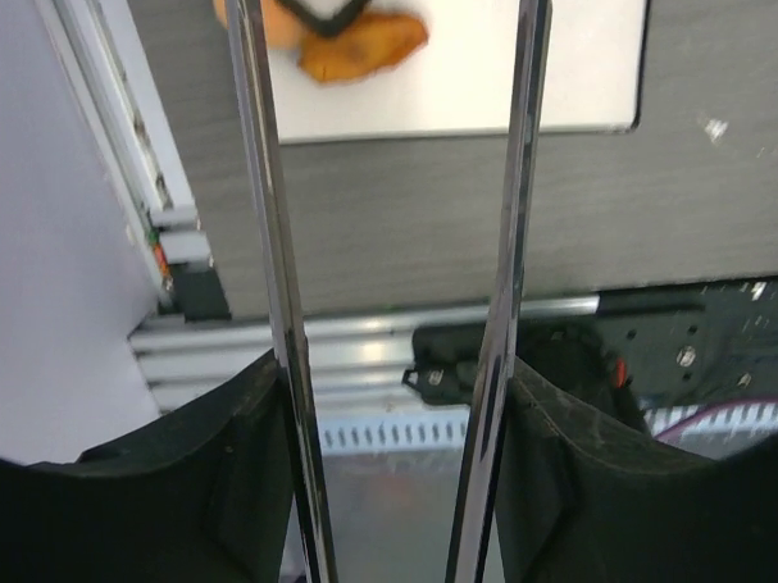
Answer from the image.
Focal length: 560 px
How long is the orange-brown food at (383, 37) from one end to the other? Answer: I make the orange-brown food at (383, 37) about 2.6 inches.
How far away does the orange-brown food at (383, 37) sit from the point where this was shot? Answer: I'd estimate 11.0 inches.
